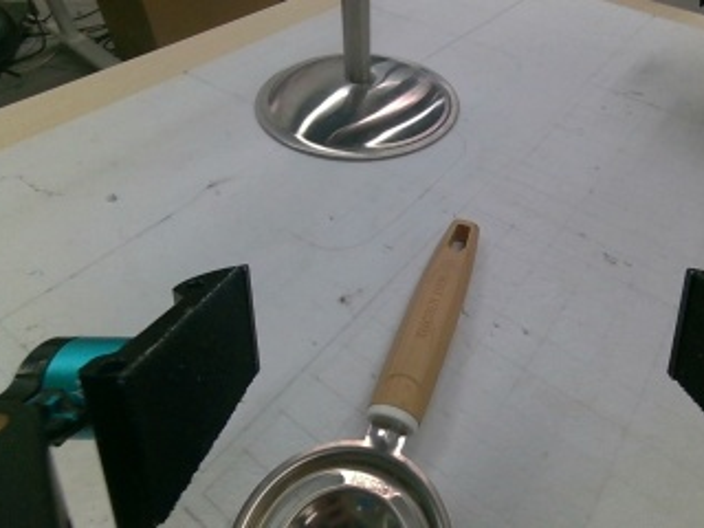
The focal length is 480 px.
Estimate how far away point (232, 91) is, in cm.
35.3
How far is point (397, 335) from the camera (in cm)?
20.3
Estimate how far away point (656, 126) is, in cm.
35.8
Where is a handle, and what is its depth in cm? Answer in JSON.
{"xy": [414, 364], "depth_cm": 18.9}
